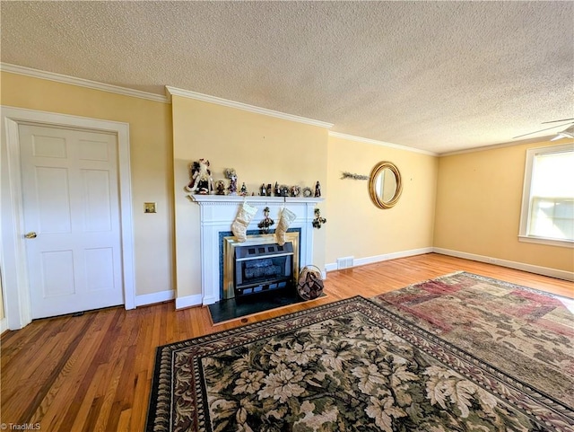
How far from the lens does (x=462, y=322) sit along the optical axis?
2273mm

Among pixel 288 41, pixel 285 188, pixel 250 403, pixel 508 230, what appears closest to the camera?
pixel 250 403

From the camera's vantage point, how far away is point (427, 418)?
1257 millimetres

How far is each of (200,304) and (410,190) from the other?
472 cm

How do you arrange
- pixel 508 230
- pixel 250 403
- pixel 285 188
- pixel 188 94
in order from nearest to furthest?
1. pixel 250 403
2. pixel 188 94
3. pixel 285 188
4. pixel 508 230

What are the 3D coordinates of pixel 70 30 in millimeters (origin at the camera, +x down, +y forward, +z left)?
(-1323, 1543, 1551)

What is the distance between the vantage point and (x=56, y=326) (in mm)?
2111

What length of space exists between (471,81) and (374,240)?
297 cm

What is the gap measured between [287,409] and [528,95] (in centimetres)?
370

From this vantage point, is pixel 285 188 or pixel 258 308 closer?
pixel 258 308

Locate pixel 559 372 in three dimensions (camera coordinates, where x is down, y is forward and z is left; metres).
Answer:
(1.18, 1.63, -2.06)

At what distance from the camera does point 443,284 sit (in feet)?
10.9

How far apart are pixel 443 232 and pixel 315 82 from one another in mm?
4979

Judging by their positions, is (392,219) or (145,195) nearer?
(145,195)

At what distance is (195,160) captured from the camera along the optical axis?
2.51m

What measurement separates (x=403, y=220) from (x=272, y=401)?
4.52 m

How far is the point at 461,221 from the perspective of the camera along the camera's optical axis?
4902 mm

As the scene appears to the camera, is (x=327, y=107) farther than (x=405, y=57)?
Yes

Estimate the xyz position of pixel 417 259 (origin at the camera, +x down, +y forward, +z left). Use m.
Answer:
(0.96, 4.80, -2.91)

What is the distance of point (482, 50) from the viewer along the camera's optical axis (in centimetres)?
166

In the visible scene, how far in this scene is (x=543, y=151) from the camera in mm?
3801

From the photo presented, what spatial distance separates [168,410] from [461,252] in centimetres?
592

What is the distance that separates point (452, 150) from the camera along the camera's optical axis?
15.9 feet
